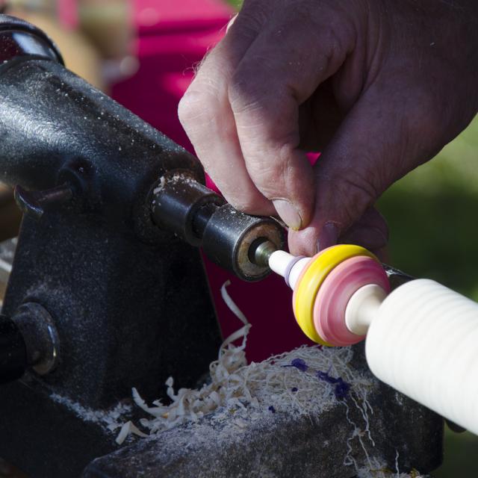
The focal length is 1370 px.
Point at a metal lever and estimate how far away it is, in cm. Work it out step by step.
Pixel: (41, 199)
Edge pixels: (16, 203), (72, 193)
Size in the image = sqrt((72 - 16)^2 + (203 - 193)^2) = 57 px
Real size ≈ 2.6 cm
Distance from the camera = focal length * real size / size in the image = 1370 * 2.6 / 57 = 62.5 cm
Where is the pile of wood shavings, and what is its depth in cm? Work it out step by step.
Pixel: (258, 385)
Edge pixels: (137, 402), (367, 380)
Size in the image = sqrt((367 - 137)^2 + (402 - 380)^2) = 231 px
Real size ≈ 10.5 cm
Distance from the camera = focal length * real size / size in the image = 1370 * 10.5 / 231 = 62.3 cm
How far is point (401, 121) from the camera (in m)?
0.610
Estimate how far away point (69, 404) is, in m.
0.658
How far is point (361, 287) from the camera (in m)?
0.526
